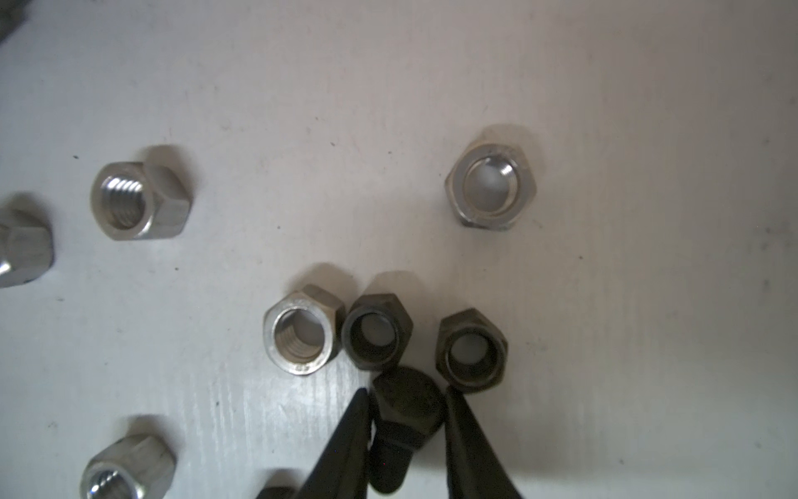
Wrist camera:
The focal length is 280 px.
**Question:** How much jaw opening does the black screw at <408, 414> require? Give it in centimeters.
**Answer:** Somewhere near 1.8 centimeters.

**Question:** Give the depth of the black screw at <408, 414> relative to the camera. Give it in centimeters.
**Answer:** Roughly 7.8 centimeters.

